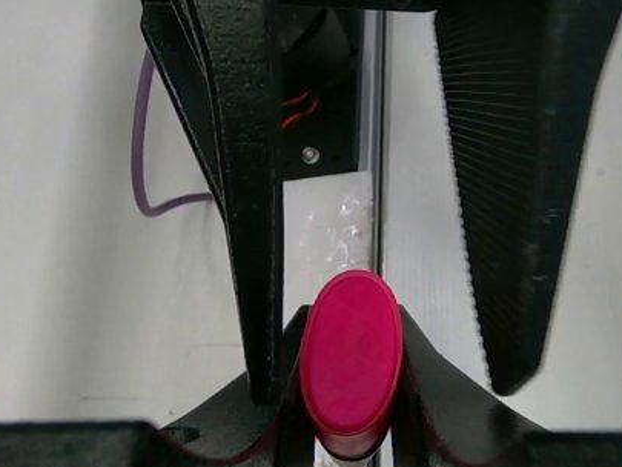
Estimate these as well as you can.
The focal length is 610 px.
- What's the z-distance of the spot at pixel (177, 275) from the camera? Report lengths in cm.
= 48.3
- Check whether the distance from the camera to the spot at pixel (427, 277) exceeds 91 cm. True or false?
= False
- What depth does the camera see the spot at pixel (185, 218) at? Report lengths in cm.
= 50.0
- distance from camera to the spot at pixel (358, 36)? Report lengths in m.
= 0.486
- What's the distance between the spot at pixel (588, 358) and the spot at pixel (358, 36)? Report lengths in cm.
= 30.0
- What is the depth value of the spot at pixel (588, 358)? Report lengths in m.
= 0.349
